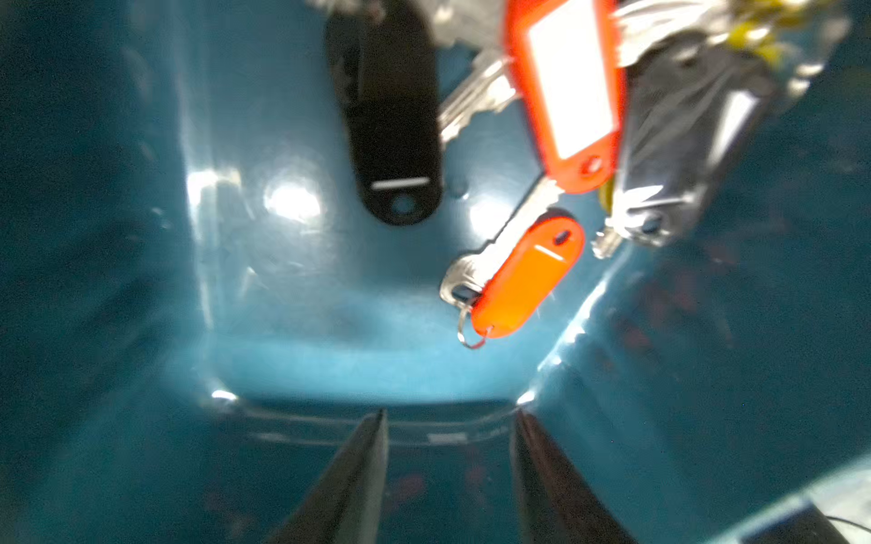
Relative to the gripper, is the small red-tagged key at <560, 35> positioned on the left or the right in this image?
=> right
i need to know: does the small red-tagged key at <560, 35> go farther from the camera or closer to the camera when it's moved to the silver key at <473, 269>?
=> farther
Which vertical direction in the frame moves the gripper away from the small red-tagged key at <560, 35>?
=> down
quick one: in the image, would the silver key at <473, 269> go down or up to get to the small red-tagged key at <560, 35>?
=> up
